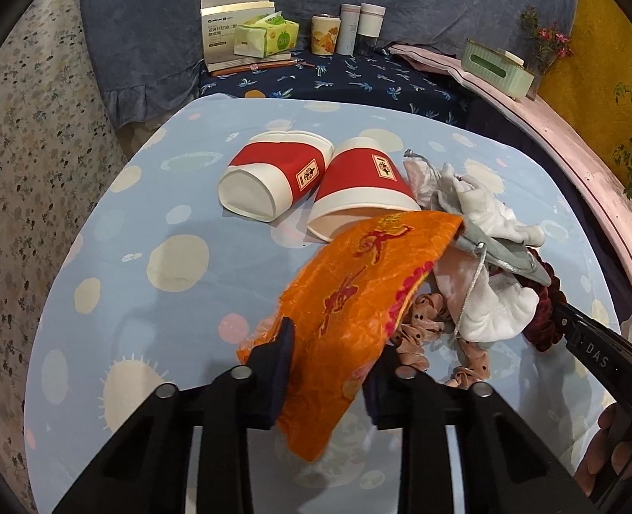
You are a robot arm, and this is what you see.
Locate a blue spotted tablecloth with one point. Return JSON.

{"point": [154, 244]}

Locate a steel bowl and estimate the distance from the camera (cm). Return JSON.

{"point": null, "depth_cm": null}

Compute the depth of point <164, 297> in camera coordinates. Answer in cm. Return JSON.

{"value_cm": 15.5}

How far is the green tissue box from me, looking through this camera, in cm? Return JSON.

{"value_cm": 40.3}

